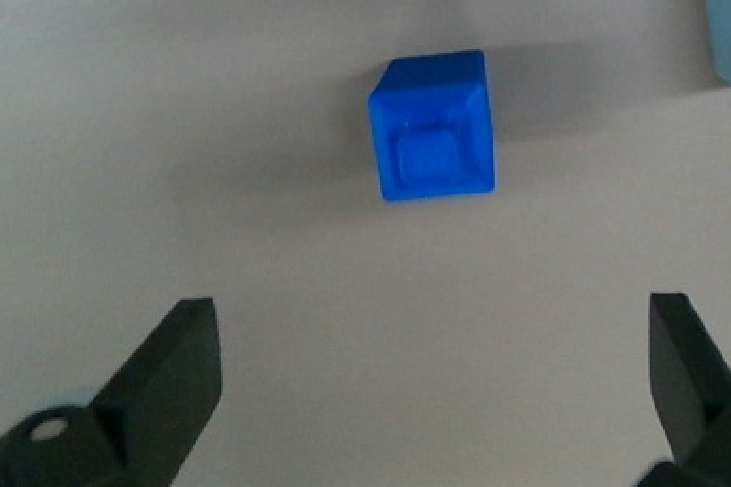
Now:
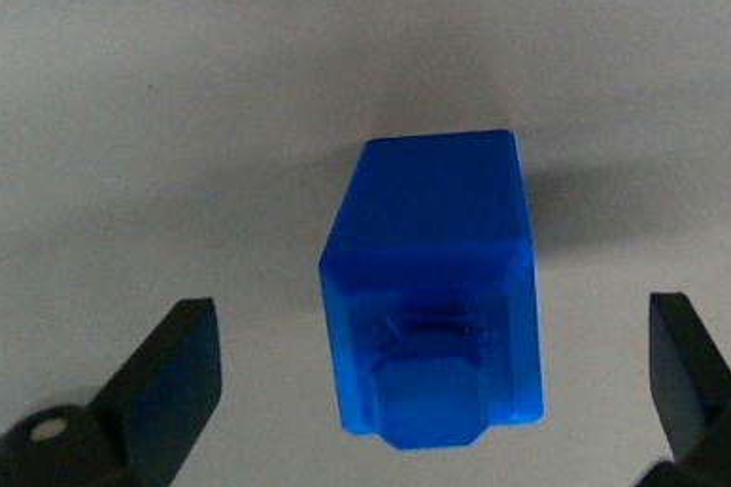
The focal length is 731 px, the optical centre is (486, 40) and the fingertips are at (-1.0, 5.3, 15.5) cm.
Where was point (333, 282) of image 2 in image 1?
[375, 106]
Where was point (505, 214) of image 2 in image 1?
[471, 74]
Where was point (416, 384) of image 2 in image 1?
[421, 146]
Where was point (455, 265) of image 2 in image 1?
[442, 97]
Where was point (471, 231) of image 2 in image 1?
[451, 82]
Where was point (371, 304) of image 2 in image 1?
[396, 120]
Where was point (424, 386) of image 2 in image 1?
[425, 155]
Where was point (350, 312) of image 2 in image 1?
[384, 124]
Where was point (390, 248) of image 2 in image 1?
[406, 91]
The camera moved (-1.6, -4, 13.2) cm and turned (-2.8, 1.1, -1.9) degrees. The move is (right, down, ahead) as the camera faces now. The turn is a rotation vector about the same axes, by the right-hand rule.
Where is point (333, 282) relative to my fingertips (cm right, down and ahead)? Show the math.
In image 1: (375, 106)
Lens distortion: small
With the camera's turn undone = (375, 106) rotated by (2.8, -1.1, 1.9) degrees = (359, 66)
Disparity in y = 66 - 282 = -216 px
Pixels from centre = 66 - 40 = 26 px
Depth = (focal length * move down - pixels from centre * move ahead) / disparity = (731 * (-4) - 26 * 13.2) / (-216) = (-2924 - 343.2) / (-216) = -3267.2 / (-216) = 15.1 cm
Right of the camera = (x - centre x) * depth / focal length = (333 - 486) * 15.1 / 731 = -3.2 cm
Down from the camera = (y - centre y) * depth / focal length = (282 - 40) * 15.1 / 731 = 5.0 cm
Offset = (right, down, depth) - fingertips = (-3.2, 5.0, 15.1) - (-1.0, 5.3, 15.5) = (-2.2, -0.3, -0.4) cm
Would the fingertips close on that exact spot? maybe
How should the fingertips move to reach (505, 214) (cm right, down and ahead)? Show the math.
In image 1: (471, 74)
Lens distortion: small
With the camera's turn undone = (471, 74) rotated by (2.8, -1.1, 1.9) degrees = (456, 38)
Disparity in y = 38 - 214 = -176 px
Pixels from centre = 38 - 40 = -2 px
Depth = (focal length * move down - pixels from centre * move ahead) / disparity = (731 * (-4) - (-2) * 13.2) / (-176) = (-2924 - (-26.4)) / (-176) = -2897.6 / (-176) = 16.5 cm
Right of the camera = (x - centre x) * depth / focal length = (505 - 486) * 16.5 / 731 = 0.4 cm
Down from the camera = (y - centre y) * depth / focal length = (214 - 40) * 16.5 / 731 = 3.9 cm
Offset = (right, down, depth) - fingertips = (0.4, 3.9, 16.5) - (-1.0, 5.3, 15.5) = (1.4, -1.4, 1.0) cm
Would the fingertips close on that exact spot? maybe
